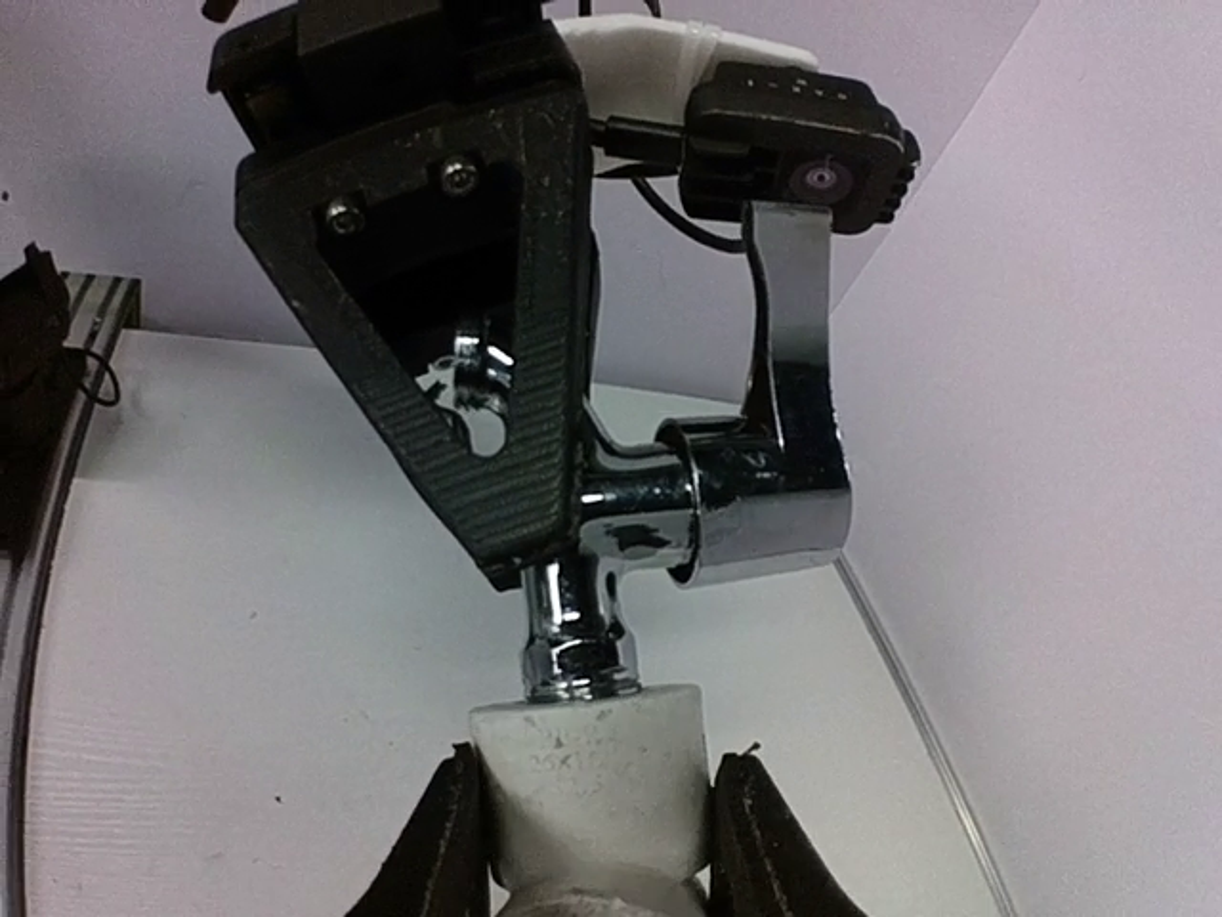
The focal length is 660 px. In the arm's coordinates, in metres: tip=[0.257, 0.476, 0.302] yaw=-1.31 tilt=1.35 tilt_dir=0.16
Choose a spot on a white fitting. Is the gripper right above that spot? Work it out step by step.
White fitting: at (583, 784)
Spot straight below the gripper: (611, 788)
Offset right in the image ~ -0.009 m
Offset up in the image ~ -0.004 m
Image right, in the arm's axes = (cos(yaw), sin(yaw)) = (cos(-1.31), sin(-1.31)) = (0.258, -0.966)
Image up, in the arm's axes = (-sin(yaw), cos(yaw)) = (0.966, 0.258)
Move = offset right * image right + offset up * image up = -0.009 * (0.258, -0.966) + (-0.004) * (0.966, 0.258) = (-0.006, 0.008) m
Target = tip + move = (0.257, 0.476) + (-0.006, 0.008) = (0.251, 0.484) m
Length of the move = sqrt((-0.006)**2 + 0.008**2) = 0.010 m
Lined up (within 0.02 m)? 0.010 < 0.02, so yes
